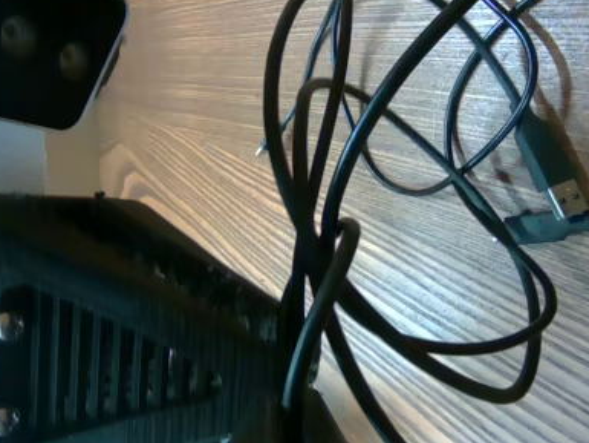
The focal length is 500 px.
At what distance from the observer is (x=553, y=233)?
193 mm

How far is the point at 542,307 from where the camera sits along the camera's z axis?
20.5 centimetres

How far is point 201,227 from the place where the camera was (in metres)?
0.487

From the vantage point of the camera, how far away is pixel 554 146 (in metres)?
0.188

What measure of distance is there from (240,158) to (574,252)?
26.5cm

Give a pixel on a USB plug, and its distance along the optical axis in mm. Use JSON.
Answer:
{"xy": [553, 184], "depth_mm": 185}

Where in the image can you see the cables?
[326,261]

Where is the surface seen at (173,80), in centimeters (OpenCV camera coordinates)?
(-12.0, -13.9, 49.3)

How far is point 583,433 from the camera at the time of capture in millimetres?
198

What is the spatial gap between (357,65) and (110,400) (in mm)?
228

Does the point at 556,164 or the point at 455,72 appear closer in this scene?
the point at 556,164

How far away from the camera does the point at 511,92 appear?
0.666 ft

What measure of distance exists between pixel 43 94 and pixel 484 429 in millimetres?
233

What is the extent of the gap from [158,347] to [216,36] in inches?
14.09

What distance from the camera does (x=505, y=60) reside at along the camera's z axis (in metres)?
0.206

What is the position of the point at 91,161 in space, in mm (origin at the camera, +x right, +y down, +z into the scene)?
(-322, -94, 784)

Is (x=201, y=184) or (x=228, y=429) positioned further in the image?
(x=201, y=184)

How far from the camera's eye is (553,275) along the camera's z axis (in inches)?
7.89

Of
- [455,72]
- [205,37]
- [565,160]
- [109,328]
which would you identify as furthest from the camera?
[205,37]
